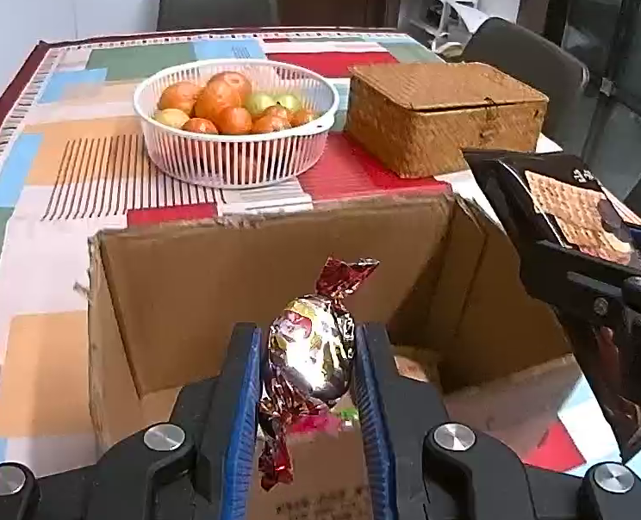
What's the range from the camera to point (560,126) (cm)? A rough figure will do.
79
What's the range from the camera to point (589,141) (cm)? A rough figure will do.
175
What's the range from the camera to point (139,347) (cm)? A rough figure will do.
33
What's the range from the camera to point (240,411) (cm)? A rough figure will do.
9
What's the range from the camera to point (55,280) (cm)? A rough figure will do.
45
What's the range from the camera to point (71,35) (cm)? A rough figure will do.
169
Point (480,10) and point (71,35): distance (cm)? A rough figure will do.
171
